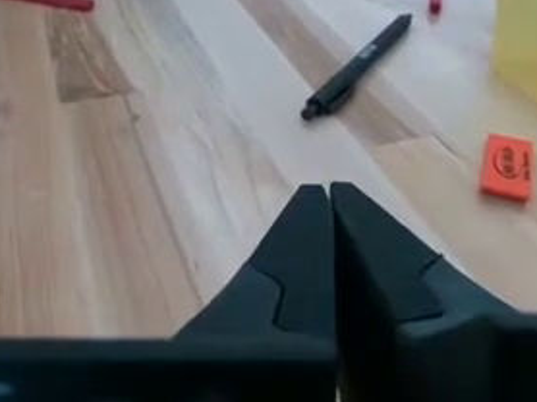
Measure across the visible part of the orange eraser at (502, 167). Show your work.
True size: about 2.4 cm
Opposite edges: (481, 164), (535, 172)
Size in pixels = sqrt((535 - 481)^2 + (172 - 164)^2) = 55 px
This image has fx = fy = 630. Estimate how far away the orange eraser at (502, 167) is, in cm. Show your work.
Distance = focal length * true size / size in pixels = 630 * 2.4 / 55 = 27.5 cm
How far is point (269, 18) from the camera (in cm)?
42.2
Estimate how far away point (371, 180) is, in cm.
28.0
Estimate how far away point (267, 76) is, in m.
0.36
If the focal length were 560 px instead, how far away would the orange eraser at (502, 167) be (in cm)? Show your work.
Distance = focal length * true size / size in pixels = 560 * 2.4 / 55 = 24.4 cm
